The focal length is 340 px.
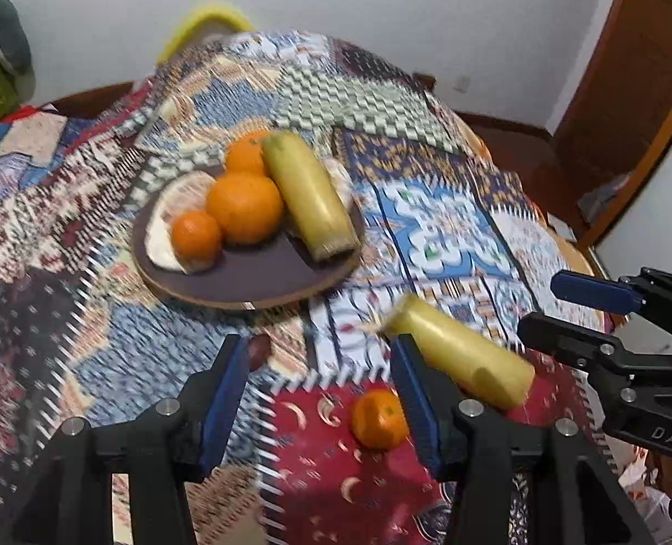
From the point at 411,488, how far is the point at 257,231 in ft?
0.665

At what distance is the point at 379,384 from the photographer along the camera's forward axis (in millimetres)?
204

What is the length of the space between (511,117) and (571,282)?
7.139ft

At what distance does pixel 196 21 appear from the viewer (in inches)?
38.86

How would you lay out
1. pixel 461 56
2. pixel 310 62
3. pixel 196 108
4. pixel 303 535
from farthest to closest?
pixel 461 56 → pixel 310 62 → pixel 196 108 → pixel 303 535

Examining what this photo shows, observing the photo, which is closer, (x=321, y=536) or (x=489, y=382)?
(x=321, y=536)

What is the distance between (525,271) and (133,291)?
1.161ft

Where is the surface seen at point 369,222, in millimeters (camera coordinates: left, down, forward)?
(-30, -45, 302)

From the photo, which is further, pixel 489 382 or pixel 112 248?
pixel 112 248

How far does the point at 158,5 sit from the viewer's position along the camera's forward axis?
879 mm

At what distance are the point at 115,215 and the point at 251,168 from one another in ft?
0.444

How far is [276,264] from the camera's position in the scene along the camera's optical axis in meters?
0.255

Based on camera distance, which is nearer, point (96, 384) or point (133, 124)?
point (96, 384)

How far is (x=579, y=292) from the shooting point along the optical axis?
0.528ft

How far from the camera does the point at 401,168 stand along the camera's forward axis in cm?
37.5

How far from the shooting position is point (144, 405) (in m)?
0.165

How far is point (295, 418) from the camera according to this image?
18.3 cm

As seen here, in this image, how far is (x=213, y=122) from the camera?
1.309 feet

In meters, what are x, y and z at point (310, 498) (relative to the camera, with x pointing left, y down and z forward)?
(0.012, 0.119, 0.148)

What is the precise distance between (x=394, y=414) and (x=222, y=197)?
18.6 centimetres

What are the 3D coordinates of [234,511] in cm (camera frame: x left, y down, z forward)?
(5.0, 12.3, 13.5)

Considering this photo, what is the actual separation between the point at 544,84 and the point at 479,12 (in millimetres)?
745

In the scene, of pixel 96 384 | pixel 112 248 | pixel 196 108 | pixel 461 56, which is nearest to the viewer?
pixel 96 384
